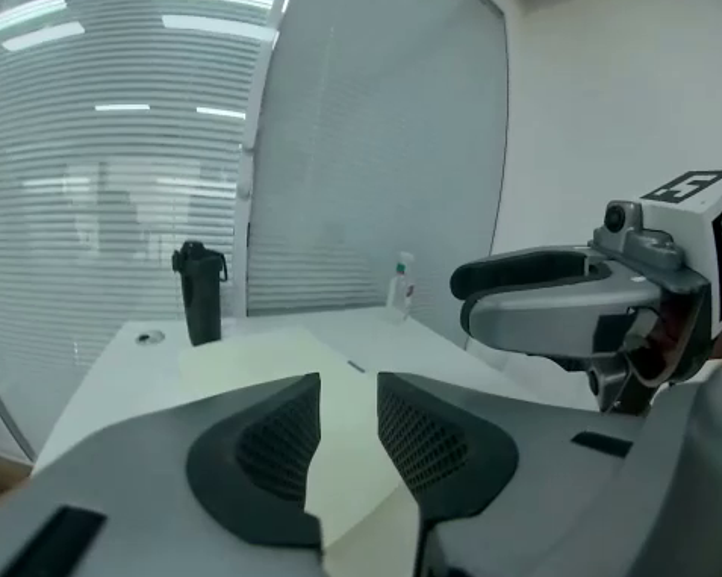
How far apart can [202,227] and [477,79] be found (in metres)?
1.232

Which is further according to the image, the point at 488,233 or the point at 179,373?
the point at 488,233

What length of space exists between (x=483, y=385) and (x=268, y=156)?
2.407 feet

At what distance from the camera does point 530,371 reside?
35.16 inches

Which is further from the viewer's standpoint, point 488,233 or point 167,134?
point 488,233

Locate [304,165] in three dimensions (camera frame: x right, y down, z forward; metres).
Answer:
(-0.148, -0.327, 0.547)

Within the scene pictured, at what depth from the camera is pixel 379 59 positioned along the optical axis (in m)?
0.523

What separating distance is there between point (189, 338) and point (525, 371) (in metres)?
1.247

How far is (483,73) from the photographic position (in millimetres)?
729

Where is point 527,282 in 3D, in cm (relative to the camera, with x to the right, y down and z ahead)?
(11.7, -0.2, 14.3)

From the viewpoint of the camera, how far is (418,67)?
0.589 meters

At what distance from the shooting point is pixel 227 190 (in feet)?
1.568

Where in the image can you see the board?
[271,359]

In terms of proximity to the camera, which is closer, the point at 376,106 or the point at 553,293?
the point at 553,293

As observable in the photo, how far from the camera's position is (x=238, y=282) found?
21.68 inches

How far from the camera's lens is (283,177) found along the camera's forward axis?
533 mm

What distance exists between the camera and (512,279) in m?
0.145

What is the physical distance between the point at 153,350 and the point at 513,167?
1.500m
